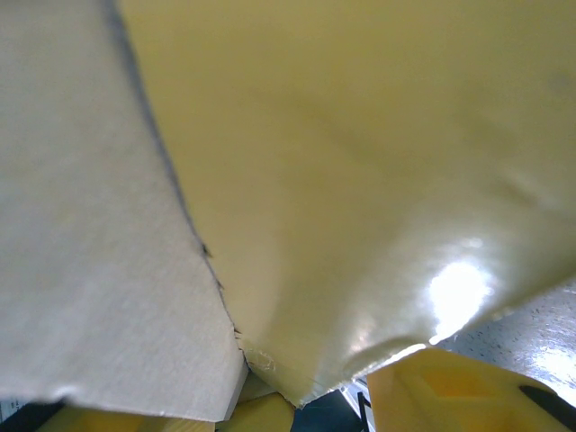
pixel (202, 299) camera depth	0.066 m
pixel (390, 323) depth (from camera)	0.066 m
viewer distance to pixel (226, 104)	0.048 m
pixel (27, 211) vs pixel (200, 285) nearer camera	pixel (27, 211)
measured depth of pixel (464, 269)	0.054 m
